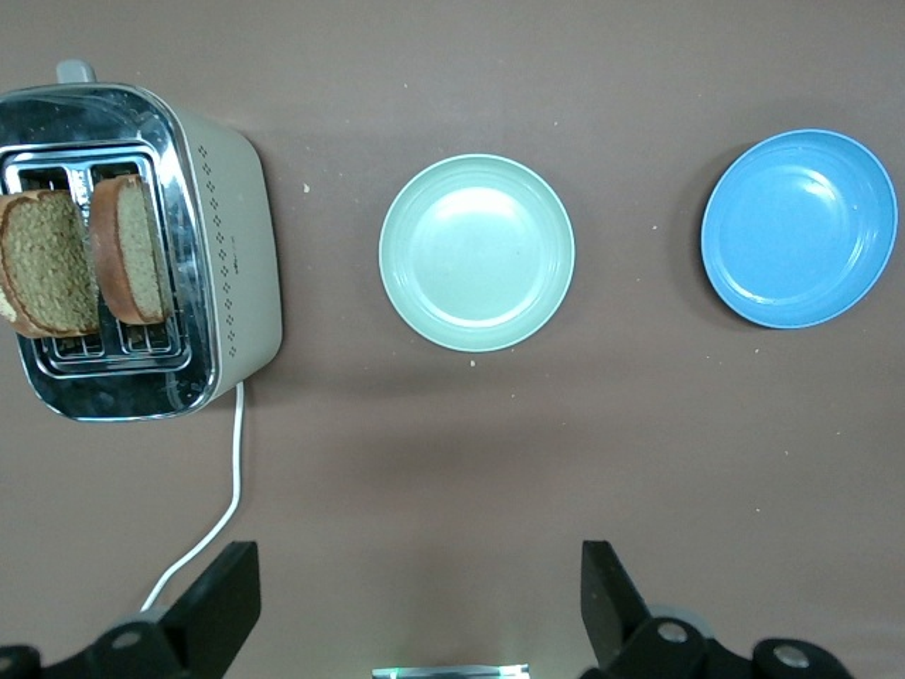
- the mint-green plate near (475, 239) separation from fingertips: 0.443 m
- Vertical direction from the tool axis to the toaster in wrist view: Up
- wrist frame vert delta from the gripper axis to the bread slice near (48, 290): 0.081 m up
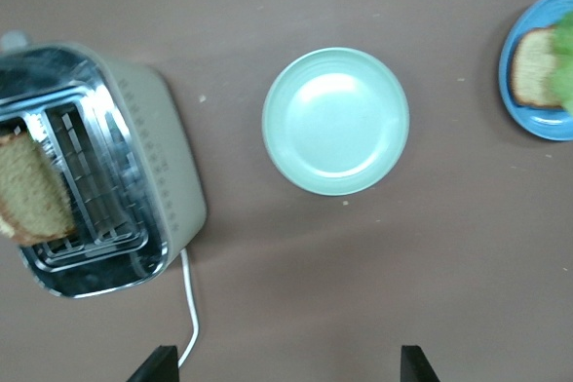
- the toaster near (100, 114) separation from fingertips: 0.313 m
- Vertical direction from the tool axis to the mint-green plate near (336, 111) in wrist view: Up
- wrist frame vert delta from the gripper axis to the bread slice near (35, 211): 0.044 m up
